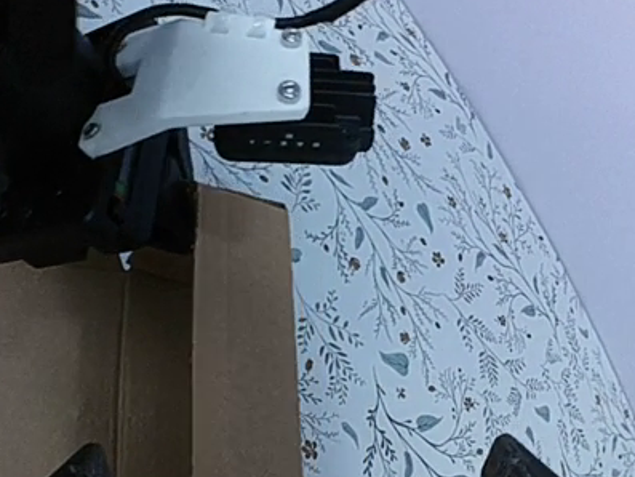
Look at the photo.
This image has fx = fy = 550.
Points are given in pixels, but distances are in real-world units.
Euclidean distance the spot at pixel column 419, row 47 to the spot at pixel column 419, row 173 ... 0.210 m
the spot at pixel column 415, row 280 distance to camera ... 0.495 m
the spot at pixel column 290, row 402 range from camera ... 0.211 m
